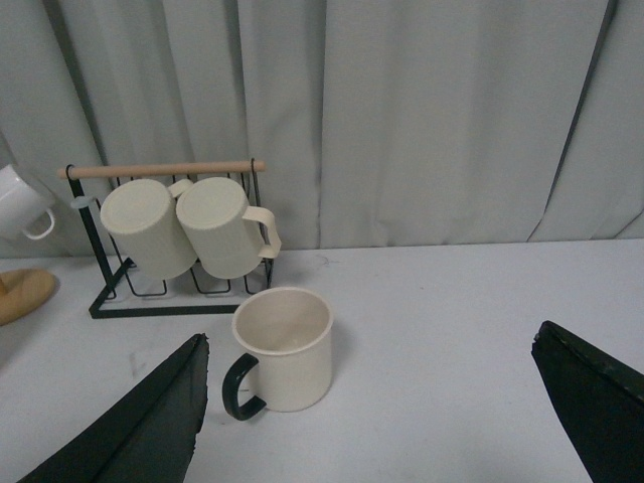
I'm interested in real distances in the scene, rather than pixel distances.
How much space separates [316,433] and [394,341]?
5.73 inches

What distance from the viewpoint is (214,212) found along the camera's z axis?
418mm

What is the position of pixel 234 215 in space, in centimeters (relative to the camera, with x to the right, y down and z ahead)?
(-9.0, -3.2, 41.3)

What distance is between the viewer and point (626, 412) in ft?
0.238

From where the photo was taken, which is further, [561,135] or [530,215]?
[530,215]

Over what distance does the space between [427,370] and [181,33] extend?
45.3cm

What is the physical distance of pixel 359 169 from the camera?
1.785 ft

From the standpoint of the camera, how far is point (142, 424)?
7.0cm

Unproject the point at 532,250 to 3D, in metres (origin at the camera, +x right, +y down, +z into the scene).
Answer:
(0.330, 0.006, 0.625)

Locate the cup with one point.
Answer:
(287, 347)

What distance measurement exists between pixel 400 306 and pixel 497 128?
0.863 feet

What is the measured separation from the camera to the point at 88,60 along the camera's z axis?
0.466 metres

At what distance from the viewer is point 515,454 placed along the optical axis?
344 mm

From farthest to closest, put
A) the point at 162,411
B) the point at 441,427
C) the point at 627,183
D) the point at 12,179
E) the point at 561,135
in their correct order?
the point at 627,183, the point at 561,135, the point at 12,179, the point at 441,427, the point at 162,411

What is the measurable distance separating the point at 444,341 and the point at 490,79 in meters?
0.320

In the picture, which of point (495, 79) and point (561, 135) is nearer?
point (495, 79)

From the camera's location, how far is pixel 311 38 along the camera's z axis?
0.459 metres

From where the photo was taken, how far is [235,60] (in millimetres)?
459
